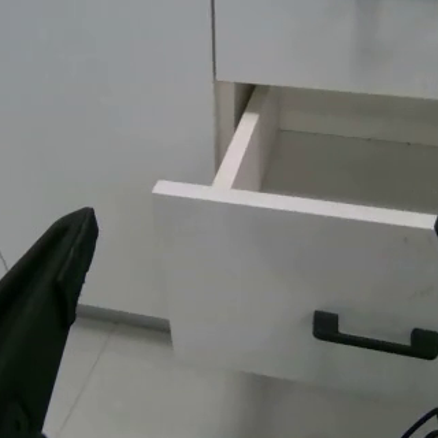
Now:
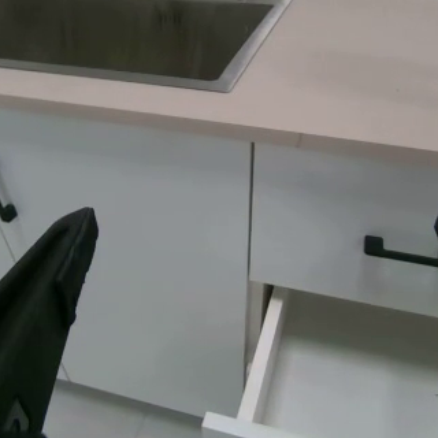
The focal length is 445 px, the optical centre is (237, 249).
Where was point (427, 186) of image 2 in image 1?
out of view
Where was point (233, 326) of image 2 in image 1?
[200, 163]
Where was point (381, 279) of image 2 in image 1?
[378, 47]
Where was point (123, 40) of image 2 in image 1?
out of view
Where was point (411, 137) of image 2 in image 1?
out of view
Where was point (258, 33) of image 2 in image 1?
out of view
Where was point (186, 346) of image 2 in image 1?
[147, 208]
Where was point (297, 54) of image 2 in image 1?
out of view
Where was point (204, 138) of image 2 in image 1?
out of view
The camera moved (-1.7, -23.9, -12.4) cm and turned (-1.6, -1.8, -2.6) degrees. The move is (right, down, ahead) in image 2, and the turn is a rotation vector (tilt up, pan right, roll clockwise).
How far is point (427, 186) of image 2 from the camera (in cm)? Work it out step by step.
In image 1: out of view, so can't triangulate
Depth by eye ≈ 44.8 cm
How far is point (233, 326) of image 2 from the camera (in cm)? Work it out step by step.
In image 1: (200, 163)
Lens distortion: small
With the camera's turn undone = (200, 163) rotated by (1.6, 1.8, 2.6) degrees = (218, 149)
Parallax in y = 149 - 326 = -177 px
Pixels from centre = 149 - 249 = -100 px
Depth = (focal length × move down - pixels from centre × move ahead) / parallax = (445 × (-23.9) - (-100) × (-12.4)) / (-177) = (-10635.5 - 1240) / (-177) = -11875.5 / (-177) = 67.1 cm
